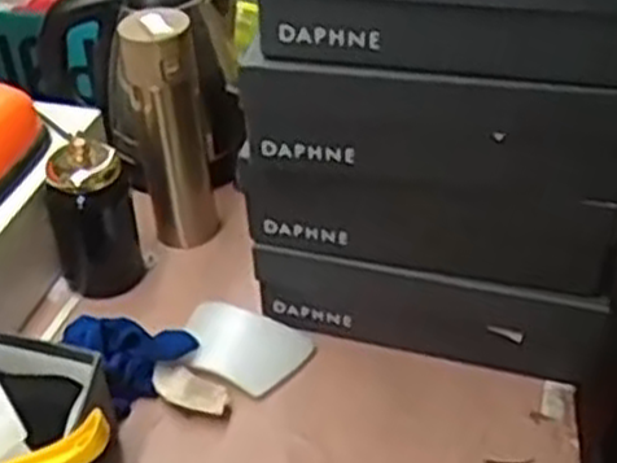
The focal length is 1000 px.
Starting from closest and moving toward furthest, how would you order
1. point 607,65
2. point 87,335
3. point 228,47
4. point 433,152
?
point 607,65 < point 433,152 < point 87,335 < point 228,47

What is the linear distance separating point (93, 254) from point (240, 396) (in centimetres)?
20.9

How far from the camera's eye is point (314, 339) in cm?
88.7

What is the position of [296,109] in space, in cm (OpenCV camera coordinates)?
(-0.9, -8.9, 72.9)

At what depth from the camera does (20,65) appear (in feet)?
3.663

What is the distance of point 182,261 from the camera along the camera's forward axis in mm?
986

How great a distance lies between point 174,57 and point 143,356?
25.7 cm

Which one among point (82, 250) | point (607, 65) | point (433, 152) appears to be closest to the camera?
point (607, 65)

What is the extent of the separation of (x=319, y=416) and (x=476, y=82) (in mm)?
308

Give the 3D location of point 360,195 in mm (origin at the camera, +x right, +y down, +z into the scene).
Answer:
(41, -28, 771)

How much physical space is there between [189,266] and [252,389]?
191mm

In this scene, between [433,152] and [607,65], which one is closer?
[607,65]

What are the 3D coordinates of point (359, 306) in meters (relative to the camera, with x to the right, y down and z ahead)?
(0.044, 0.065, 0.862)

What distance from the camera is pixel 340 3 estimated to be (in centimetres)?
67.8

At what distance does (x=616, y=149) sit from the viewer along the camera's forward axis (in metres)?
0.706

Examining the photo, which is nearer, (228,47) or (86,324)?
(86,324)

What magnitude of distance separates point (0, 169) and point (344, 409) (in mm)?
358

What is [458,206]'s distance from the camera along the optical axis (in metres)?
0.756

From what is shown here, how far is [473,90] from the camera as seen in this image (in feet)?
2.261

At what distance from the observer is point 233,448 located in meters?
0.795

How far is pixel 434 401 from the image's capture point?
83.9 centimetres

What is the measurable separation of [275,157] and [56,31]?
0.332 m

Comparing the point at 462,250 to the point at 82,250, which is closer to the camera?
the point at 462,250
